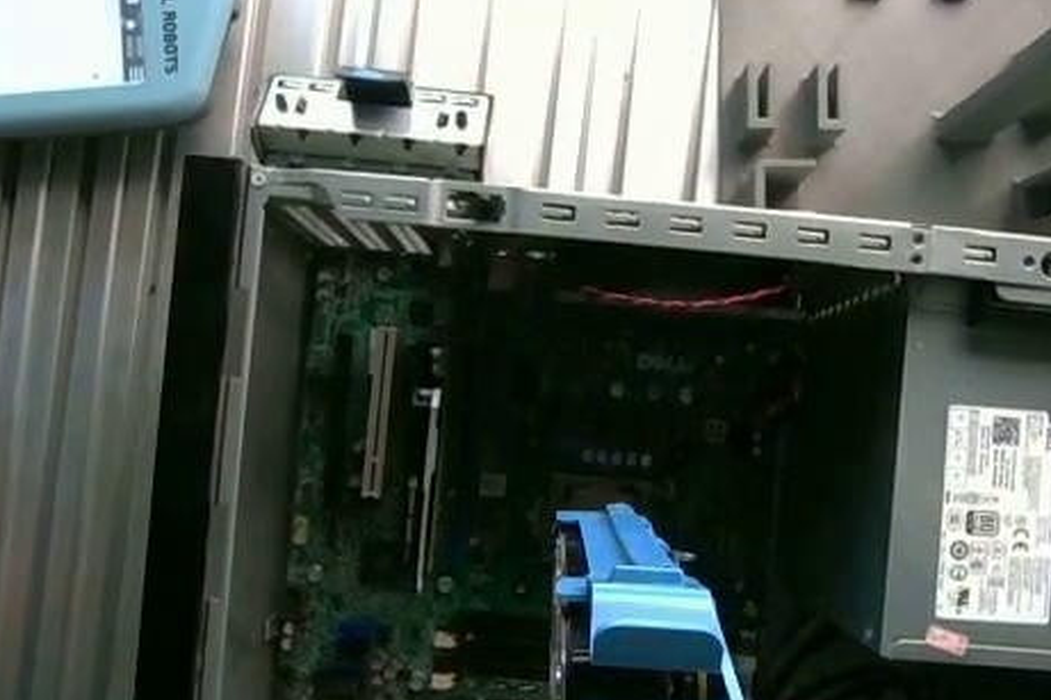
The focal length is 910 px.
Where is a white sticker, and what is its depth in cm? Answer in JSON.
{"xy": [1001, 454], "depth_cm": 32.6}
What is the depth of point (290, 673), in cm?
45.1
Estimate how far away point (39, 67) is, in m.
0.443
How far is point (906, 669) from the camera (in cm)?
47.3
